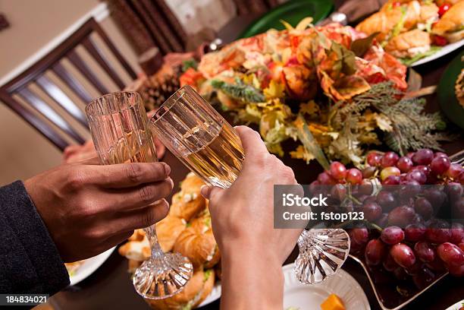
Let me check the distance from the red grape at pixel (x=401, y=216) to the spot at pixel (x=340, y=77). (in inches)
Around 9.1in
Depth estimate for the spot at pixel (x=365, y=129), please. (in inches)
Around 28.6in
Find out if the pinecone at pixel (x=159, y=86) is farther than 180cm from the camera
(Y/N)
N
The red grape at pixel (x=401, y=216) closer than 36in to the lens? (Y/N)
Y
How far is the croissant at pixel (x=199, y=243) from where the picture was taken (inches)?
Around 26.3in
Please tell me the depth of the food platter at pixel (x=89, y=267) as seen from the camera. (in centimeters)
Around 78.5cm
